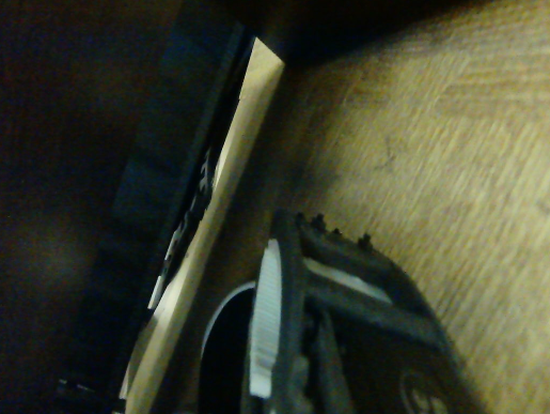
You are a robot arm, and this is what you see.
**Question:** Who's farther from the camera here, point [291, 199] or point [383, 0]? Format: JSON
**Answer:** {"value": "point [291, 199]"}

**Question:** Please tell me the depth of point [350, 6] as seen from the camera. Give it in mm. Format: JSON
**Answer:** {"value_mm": 130}

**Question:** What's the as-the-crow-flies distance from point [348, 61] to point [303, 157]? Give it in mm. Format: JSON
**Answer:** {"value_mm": 50}

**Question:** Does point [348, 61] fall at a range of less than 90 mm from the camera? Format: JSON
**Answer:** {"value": false}

